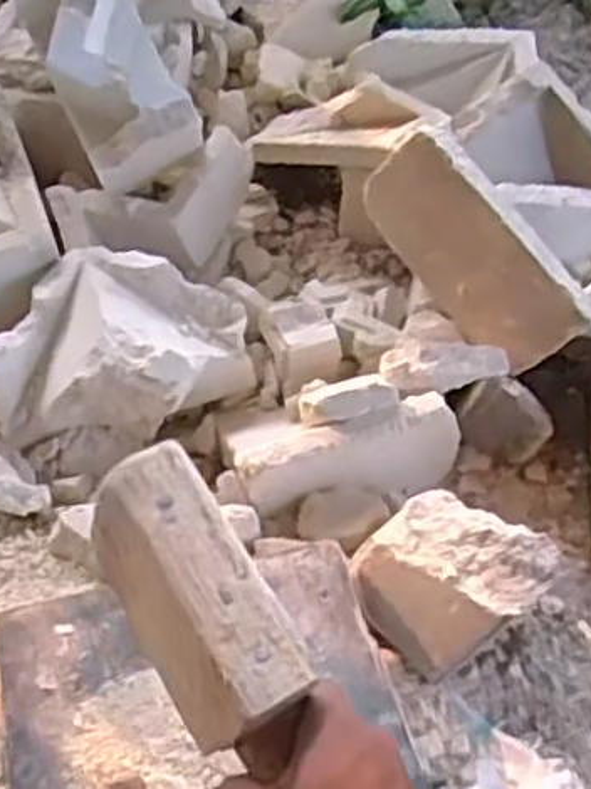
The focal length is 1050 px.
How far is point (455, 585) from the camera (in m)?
0.702
